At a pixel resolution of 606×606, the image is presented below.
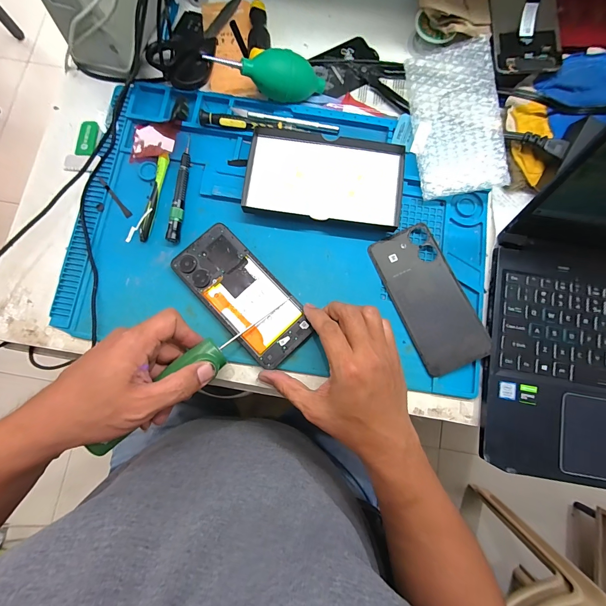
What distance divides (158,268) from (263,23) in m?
0.34

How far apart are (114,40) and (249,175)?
0.714 ft

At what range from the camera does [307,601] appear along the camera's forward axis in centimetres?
19.7

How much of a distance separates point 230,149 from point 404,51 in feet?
0.89

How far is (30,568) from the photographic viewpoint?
192mm

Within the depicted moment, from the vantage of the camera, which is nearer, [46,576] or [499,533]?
[46,576]

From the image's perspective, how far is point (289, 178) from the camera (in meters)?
0.36

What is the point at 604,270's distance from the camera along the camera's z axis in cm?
35.4

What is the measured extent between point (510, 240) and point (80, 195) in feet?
1.63

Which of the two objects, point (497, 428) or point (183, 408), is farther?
point (183, 408)

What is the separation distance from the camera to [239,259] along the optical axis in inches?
13.56

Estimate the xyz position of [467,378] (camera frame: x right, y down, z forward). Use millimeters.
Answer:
(182, 83, 333)

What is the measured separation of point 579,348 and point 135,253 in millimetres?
506

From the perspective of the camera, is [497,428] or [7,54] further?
[7,54]

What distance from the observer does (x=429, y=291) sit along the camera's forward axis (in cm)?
34.1

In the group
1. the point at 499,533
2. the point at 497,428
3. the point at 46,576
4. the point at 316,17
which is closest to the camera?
the point at 46,576

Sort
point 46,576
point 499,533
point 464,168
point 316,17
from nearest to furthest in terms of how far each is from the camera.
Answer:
1. point 46,576
2. point 464,168
3. point 316,17
4. point 499,533

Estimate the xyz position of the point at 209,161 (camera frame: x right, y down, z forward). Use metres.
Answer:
(-0.113, -0.172, 0.366)

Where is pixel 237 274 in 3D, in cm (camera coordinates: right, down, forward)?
(-7.4, -3.2, 34.1)

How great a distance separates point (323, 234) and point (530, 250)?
234 millimetres

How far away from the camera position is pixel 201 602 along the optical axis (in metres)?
0.19

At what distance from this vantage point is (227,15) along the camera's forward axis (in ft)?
1.32

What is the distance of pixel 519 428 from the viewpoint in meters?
0.31
